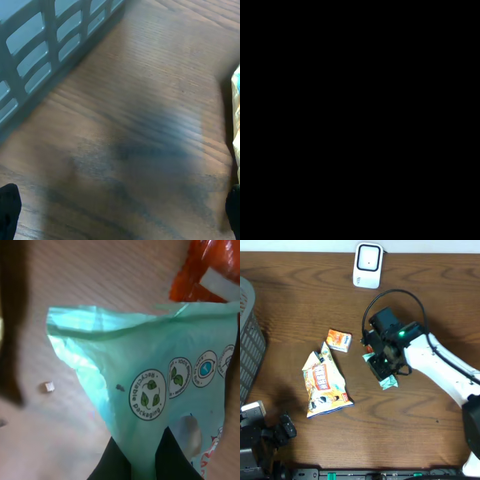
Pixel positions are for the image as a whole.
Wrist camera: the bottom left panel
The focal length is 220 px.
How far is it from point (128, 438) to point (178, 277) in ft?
0.321

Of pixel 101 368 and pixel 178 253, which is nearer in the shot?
pixel 101 368

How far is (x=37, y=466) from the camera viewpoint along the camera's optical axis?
0.200 m

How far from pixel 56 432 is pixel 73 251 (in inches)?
5.43

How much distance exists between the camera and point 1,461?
8.25 inches

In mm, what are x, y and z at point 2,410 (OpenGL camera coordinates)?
(-98, -43, -189)

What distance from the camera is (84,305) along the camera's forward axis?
0.471ft

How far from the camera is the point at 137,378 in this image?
0.208ft

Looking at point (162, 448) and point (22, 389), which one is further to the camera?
point (22, 389)

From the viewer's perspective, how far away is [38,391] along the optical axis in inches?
6.84

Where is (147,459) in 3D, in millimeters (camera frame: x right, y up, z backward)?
(8, -29, -64)

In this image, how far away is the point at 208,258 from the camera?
11.4 centimetres

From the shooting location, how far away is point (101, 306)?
0.141 meters

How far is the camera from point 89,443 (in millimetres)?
178

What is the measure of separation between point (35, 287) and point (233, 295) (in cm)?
12.3

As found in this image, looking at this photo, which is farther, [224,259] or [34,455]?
[34,455]

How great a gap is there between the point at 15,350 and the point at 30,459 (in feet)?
0.334

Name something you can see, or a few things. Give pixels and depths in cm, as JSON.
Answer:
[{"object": "thin mint-green plastic packet", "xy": [147, 367], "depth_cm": 6.5}]
